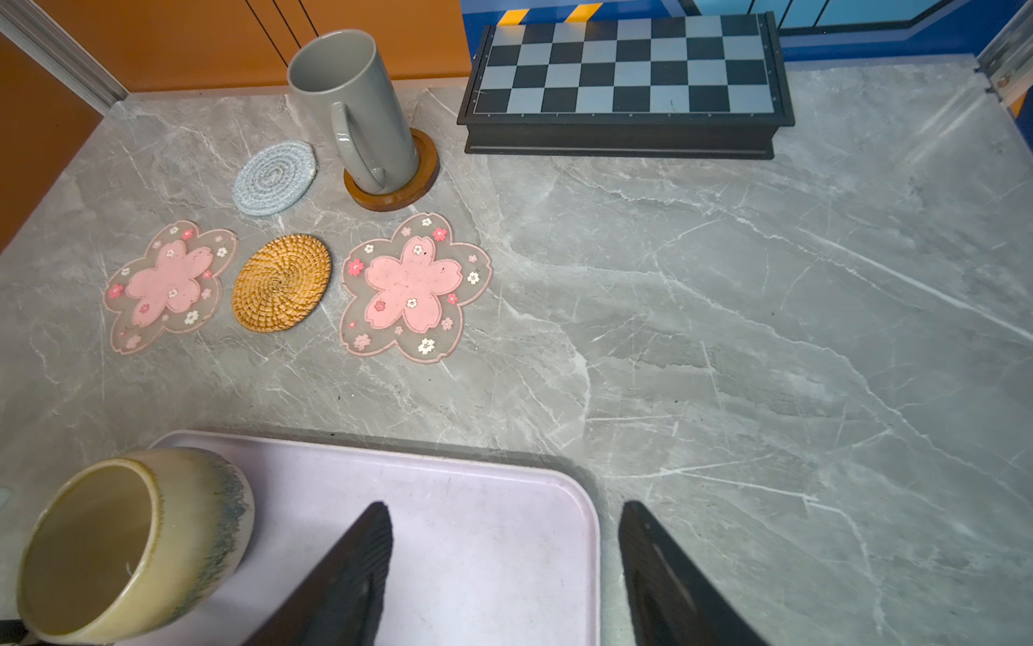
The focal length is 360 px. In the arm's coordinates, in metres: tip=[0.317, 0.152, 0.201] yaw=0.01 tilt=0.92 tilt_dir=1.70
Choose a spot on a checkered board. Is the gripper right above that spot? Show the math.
Checkered board: pixel (697, 63)
Going straight down, the gripper lands at: (545, 511)
Offset right in the picture ≈ 0.170 m
Offset up in the picture ≈ 0.382 m
Picture right, in the arm's axes = (cos(yaw), sin(yaw)) = (cos(0.01), sin(0.01)) = (1.000, 0.010)
Picture up, in the arm's axes = (-sin(yaw), cos(yaw)) = (-0.010, 1.000)
Move = offset right × picture right + offset up × picture up = 0.170 × (1.000, 0.010) + 0.382 × (-0.010, 1.000) = (0.166, 0.384) m
New position = tip + move = (0.317, 0.152) + (0.166, 0.384) = (0.483, 0.536) m
Distance to move = √(0.166² + 0.384²) = 0.418 m
Lined up (within 0.02 m)? 0.418 ≥ 0.02, so no
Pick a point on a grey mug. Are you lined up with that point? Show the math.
Grey mug: pixel (385, 160)
Going straight down, the gripper lands at: (545, 511)
Offset right in the picture ≈ -0.146 m
Offset up in the picture ≈ 0.289 m
Picture right, in the arm's axes = (cos(yaw), sin(yaw)) = (cos(0.01), sin(0.01)) = (1.000, 0.010)
Picture up, in the arm's axes = (-sin(yaw), cos(yaw)) = (-0.010, 1.000)
Move = offset right × picture right + offset up × picture up = -0.146 × (1.000, 0.010) + 0.289 × (-0.010, 1.000) = (-0.149, 0.288) m
New position = tip + move = (0.317, 0.152) + (-0.149, 0.288) = (0.168, 0.440) m
Distance to move = √((-0.149)² + 0.288²) = 0.324 m
Lined up (within 0.02 m)? 0.324 ≥ 0.02, so no
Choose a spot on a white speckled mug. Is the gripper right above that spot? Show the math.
White speckled mug: pixel (174, 512)
Going straight down, the gripper lands at: (545, 511)
Offset right in the picture ≈ -0.214 m
Offset up in the picture ≈ -0.003 m
Picture right, in the arm's axes = (cos(yaw), sin(yaw)) = (cos(0.01), sin(0.01)) = (1.000, 0.010)
Picture up, in the arm's axes = (-sin(yaw), cos(yaw)) = (-0.010, 1.000)
Move = offset right × picture right + offset up × picture up = -0.214 × (1.000, 0.010) + (-0.003) × (-0.010, 1.000) = (-0.214, -0.005) m
New position = tip + move = (0.317, 0.152) + (-0.214, -0.005) = (0.103, 0.147) m
Distance to move = √((-0.214)² + (-0.005)²) = 0.214 m
Lined up (within 0.02 m)? 0.214 ≥ 0.02, so no
